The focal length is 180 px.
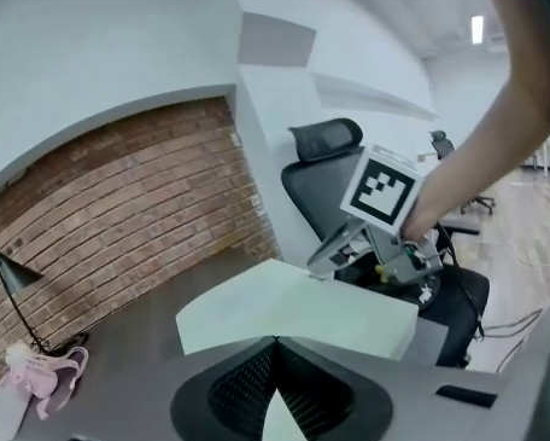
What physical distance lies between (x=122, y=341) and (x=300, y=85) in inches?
49.38

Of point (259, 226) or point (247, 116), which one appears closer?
point (247, 116)

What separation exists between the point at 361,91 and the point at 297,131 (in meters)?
1.22

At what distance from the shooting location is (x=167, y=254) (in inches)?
27.39

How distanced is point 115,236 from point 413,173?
87.8 centimetres

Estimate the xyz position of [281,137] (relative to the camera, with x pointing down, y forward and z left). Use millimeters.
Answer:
(-361, 765, -27)

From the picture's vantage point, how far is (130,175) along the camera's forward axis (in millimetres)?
620

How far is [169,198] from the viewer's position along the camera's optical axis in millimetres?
708

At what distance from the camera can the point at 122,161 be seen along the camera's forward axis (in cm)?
59.8

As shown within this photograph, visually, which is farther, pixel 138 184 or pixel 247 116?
pixel 247 116

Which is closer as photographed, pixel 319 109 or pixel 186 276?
pixel 186 276

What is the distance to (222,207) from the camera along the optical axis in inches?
32.87

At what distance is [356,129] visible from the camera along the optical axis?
2.463 ft

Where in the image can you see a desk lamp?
[10, 280]

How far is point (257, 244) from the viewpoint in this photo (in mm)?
935

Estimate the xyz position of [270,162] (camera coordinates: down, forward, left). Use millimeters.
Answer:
(-248, 771, 18)

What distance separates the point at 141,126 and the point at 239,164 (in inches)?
18.36

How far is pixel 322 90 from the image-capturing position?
1169 millimetres
